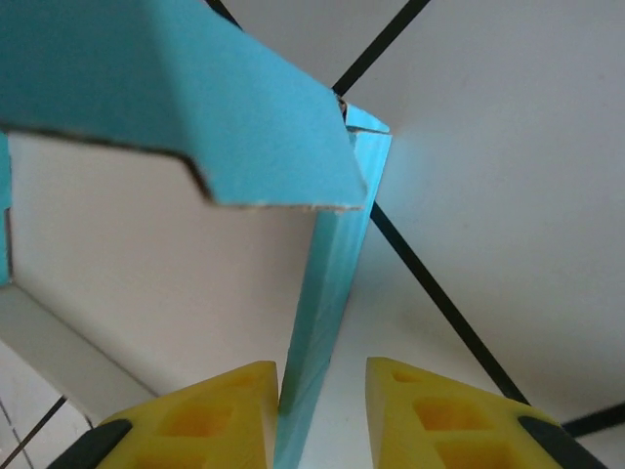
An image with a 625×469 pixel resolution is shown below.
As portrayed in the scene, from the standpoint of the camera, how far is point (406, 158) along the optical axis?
9.7 centimetres

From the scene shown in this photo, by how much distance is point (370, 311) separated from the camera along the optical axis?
0.357 feet

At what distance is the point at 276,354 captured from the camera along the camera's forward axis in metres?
0.13

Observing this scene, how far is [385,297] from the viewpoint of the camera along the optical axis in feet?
0.35

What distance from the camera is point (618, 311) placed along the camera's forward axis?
0.08 meters

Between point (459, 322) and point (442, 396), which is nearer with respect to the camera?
point (442, 396)

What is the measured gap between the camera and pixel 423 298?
0.330 feet

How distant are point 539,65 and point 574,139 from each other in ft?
0.06

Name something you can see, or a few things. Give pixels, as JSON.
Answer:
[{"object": "teal wall", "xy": [338, 283]}]

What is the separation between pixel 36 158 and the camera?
0.18 meters

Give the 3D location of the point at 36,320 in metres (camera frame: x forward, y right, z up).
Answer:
(0.201, -0.145, -0.043)

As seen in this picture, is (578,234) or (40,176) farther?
(40,176)

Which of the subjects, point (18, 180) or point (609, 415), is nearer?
point (609, 415)

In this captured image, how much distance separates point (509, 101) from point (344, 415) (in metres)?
0.10

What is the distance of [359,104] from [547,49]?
4.2 cm

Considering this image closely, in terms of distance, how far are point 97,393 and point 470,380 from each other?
156 millimetres

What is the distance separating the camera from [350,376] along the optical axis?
4.55 inches

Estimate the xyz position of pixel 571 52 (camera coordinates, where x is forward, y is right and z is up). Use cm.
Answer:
(7.7, 5.2, 3.7)
